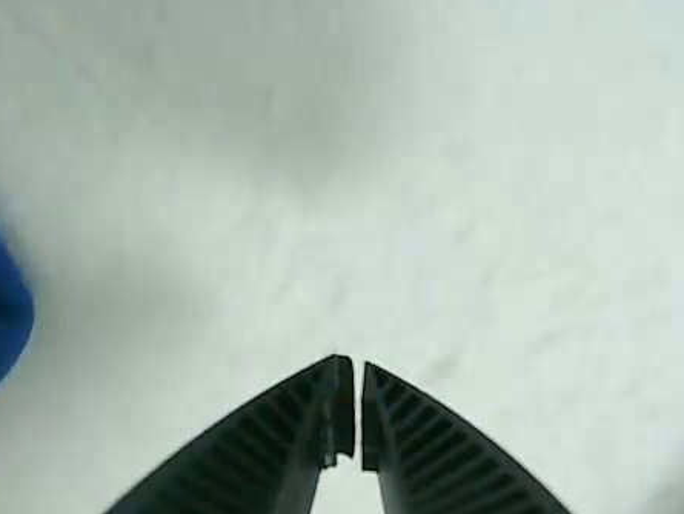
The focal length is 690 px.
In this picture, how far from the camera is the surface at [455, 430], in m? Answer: 0.107 meters
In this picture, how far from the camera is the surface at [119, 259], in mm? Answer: 168 millimeters
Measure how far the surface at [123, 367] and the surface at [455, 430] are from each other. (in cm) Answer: 9.6 centimeters
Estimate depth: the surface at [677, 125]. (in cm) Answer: 16.1 centimeters
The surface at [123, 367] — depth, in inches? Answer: 6.8 inches
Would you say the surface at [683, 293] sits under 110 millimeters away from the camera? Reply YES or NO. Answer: NO
